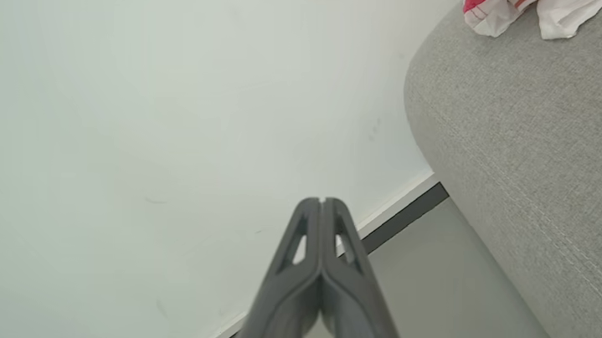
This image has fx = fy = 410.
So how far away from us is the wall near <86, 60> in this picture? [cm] 59.5
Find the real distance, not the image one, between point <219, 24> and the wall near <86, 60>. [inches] 7.8
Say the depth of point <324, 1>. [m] 0.577
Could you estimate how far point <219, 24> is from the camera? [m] 0.583
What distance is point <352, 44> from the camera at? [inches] 24.0
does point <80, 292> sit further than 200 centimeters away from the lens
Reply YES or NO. NO
